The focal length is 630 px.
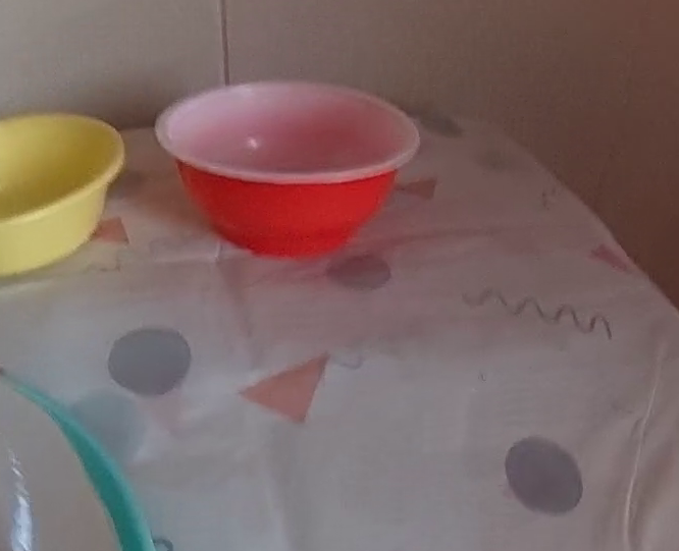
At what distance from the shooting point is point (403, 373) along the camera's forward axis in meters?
0.23

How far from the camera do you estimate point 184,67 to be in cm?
41.5

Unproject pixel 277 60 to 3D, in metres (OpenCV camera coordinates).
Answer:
(-0.037, -0.156, 0.435)

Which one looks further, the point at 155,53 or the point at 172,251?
the point at 155,53

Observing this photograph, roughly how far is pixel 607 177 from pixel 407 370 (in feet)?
1.53

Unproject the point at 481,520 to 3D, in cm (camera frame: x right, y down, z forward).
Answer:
(4.8, 7.4, 18.6)

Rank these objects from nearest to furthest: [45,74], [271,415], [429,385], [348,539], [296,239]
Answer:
[348,539]
[271,415]
[429,385]
[296,239]
[45,74]

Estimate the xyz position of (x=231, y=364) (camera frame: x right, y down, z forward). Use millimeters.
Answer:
(-39, 32, 224)

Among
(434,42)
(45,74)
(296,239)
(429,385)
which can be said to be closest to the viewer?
(429,385)

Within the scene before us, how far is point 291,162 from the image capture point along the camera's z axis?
32.6 cm

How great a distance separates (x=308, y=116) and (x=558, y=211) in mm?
146

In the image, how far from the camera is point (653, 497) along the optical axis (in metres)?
0.20

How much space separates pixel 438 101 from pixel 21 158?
323mm

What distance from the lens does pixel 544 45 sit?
19.24 inches

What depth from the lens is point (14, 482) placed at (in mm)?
139

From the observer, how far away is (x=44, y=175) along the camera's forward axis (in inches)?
11.86

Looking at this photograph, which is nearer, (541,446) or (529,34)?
(541,446)

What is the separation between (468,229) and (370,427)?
0.14 meters

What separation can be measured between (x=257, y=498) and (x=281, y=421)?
0.106 ft

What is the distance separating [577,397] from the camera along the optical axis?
23.4 cm

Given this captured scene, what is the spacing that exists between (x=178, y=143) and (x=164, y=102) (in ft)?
0.56

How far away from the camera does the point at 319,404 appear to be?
0.704 ft

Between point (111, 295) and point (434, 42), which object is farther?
point (434, 42)
